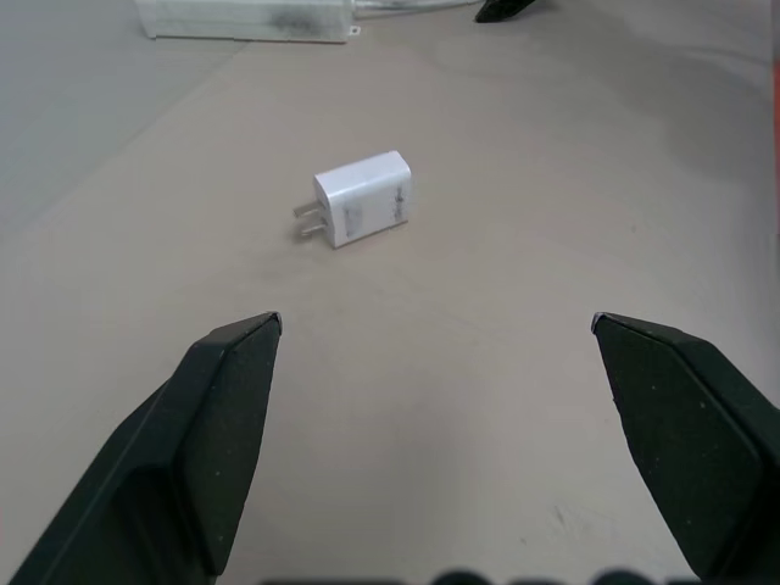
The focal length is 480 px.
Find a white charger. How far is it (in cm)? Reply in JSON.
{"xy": [363, 195], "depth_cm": 21.7}
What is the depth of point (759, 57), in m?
0.33
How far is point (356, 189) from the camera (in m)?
0.21
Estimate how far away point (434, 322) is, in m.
0.21
